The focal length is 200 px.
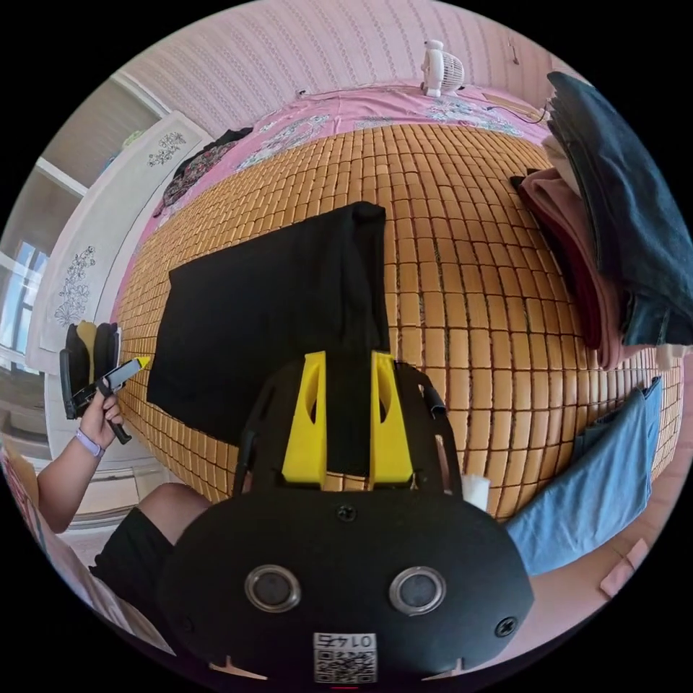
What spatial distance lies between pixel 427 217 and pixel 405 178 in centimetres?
10.2

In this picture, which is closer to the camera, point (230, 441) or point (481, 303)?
point (481, 303)

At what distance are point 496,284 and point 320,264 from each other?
0.207 metres

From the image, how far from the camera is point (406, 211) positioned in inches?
8.90

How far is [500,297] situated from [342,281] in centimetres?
17.6

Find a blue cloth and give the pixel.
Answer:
(592,476)

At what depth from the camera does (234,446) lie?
0.228 meters

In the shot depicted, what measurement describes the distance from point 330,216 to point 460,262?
188mm

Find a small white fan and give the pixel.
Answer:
(442, 66)

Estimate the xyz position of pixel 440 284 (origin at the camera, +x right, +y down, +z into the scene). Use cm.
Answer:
(10.2, -7.1, 19.4)

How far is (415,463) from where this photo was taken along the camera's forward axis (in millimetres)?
60

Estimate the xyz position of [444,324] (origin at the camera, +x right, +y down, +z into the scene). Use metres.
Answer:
(0.098, -0.027, 0.184)

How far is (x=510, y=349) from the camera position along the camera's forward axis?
16.1cm

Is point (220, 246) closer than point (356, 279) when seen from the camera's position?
No

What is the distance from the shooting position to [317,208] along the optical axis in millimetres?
275

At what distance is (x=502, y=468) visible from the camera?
14.1cm

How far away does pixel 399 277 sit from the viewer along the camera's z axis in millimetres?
208

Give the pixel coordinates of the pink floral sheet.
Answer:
(346, 115)

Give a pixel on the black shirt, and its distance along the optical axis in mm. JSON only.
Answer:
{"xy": [260, 317], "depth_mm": 250}

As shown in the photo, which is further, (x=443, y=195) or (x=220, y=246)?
(x=220, y=246)

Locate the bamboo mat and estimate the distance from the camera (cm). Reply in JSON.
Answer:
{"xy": [462, 274], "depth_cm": 19.0}

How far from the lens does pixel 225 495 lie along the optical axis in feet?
0.711
